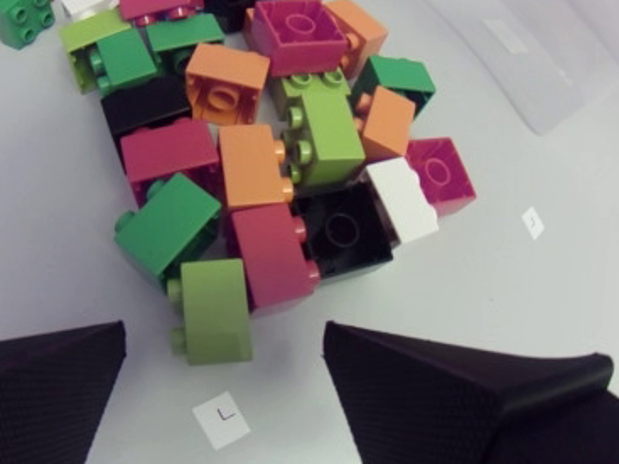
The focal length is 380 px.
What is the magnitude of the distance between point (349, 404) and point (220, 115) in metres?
0.130

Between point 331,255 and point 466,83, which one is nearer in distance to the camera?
point 331,255

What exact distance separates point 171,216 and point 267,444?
0.090 meters

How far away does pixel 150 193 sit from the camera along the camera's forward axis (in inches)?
4.66

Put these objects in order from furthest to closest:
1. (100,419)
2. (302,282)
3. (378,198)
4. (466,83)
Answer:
(466,83) > (378,198) > (302,282) > (100,419)

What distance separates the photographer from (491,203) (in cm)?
19.6

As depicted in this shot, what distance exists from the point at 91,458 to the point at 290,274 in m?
0.101

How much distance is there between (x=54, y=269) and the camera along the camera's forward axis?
0.412 feet

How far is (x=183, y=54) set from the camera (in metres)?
0.148

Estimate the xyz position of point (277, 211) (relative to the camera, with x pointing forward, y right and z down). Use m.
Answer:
(0.125, -0.010, -0.007)

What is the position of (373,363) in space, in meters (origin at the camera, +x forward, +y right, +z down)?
(0.083, 0.015, 0.030)

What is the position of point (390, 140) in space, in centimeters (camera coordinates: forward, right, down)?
(14.8, 3.3, -3.6)

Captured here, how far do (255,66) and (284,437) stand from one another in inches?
5.72

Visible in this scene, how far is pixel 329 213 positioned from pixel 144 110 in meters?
0.078

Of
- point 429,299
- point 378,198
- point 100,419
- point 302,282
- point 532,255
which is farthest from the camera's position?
point 532,255

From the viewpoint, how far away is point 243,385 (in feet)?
0.434

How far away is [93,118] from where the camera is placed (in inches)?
5.97

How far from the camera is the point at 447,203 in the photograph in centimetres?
15.7

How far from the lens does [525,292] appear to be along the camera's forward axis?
7.22 inches

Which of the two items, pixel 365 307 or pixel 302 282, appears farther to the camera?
pixel 365 307

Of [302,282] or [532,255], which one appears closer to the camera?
[302,282]

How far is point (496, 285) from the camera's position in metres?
0.179

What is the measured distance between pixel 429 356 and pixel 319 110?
10.5 centimetres
